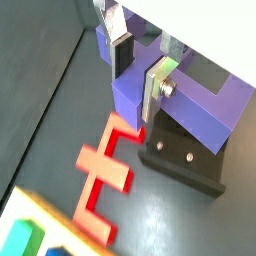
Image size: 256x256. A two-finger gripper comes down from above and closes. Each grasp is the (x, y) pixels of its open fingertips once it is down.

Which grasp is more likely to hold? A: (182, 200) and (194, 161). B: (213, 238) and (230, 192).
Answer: A

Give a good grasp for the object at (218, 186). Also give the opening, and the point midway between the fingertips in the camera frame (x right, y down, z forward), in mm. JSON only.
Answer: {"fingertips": [[174, 187], [179, 163]], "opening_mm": 30, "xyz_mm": [81, 54, 243]}

